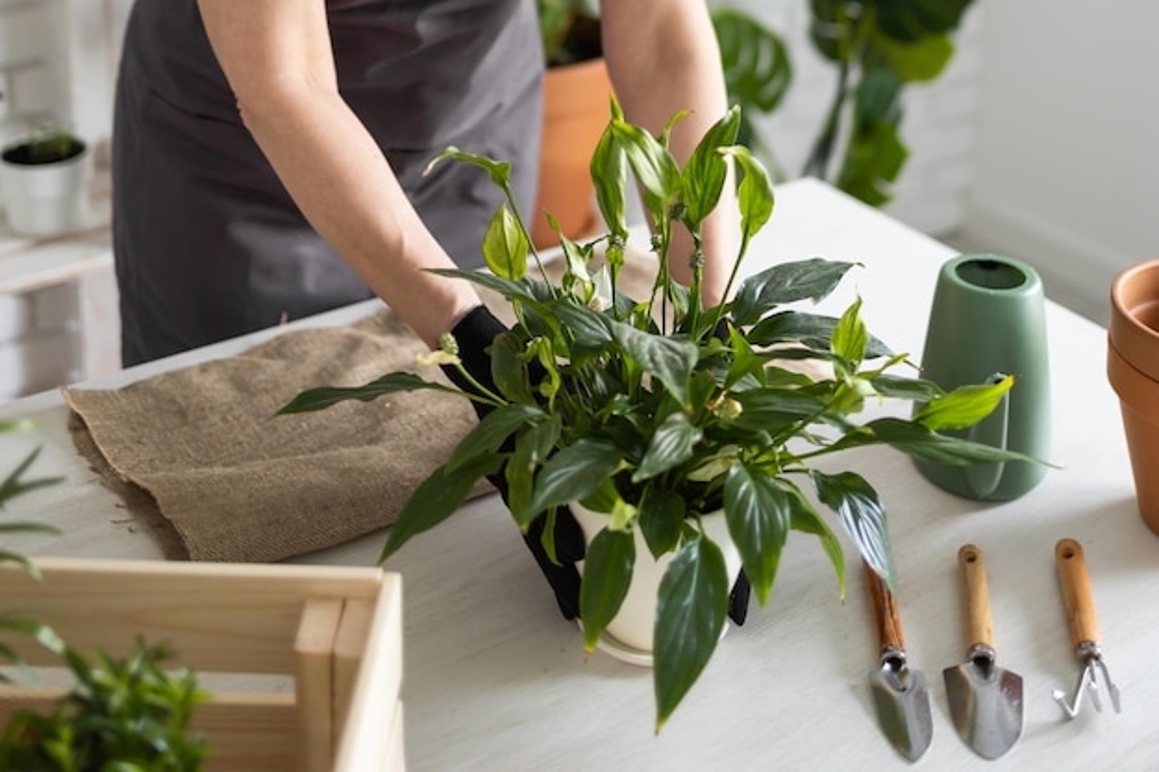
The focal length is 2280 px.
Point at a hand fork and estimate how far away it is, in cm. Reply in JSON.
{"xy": [1082, 632], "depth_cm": 186.3}
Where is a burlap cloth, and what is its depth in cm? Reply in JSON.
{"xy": [269, 456], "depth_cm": 208.7}
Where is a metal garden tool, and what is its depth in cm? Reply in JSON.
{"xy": [982, 672], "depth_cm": 183.3}
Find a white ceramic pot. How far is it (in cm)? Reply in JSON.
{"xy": [647, 585], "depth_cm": 181.7}
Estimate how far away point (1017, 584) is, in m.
1.942
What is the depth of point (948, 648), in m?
1.867
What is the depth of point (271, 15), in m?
2.114
